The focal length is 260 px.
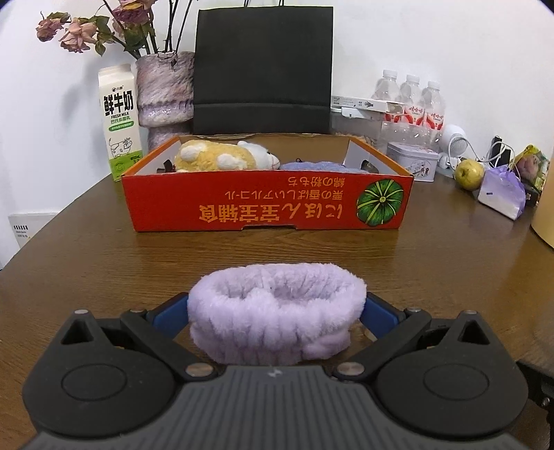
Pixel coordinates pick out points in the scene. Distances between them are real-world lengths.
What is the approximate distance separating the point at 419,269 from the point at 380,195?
0.091m

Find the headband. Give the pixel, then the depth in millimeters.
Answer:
(277, 312), 116 millimeters

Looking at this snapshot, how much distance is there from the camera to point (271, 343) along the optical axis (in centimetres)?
11.2

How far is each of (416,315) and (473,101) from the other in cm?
73.2

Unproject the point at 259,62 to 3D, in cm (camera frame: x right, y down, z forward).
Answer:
(-2.9, -29.6, 38.8)

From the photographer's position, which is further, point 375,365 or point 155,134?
point 155,134

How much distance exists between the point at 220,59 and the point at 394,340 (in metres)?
0.483

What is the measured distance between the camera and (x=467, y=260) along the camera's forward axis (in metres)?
0.242

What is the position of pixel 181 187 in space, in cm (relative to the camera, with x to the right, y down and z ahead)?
(-9.5, -4.4, 24.7)

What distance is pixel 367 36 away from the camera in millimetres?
434

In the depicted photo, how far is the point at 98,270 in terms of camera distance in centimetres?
21.5

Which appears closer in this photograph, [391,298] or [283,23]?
[391,298]

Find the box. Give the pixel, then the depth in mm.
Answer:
(267,208), 267 mm

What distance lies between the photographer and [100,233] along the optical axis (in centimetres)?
27.4

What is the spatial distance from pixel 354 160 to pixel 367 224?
18.6 centimetres

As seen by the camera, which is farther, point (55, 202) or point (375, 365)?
point (55, 202)

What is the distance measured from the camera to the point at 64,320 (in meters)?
0.156

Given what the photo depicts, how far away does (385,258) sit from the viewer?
246mm

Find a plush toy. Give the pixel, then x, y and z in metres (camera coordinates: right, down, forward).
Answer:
[225,159], at (-0.054, -0.076, 0.266)

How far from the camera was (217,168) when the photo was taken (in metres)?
0.272
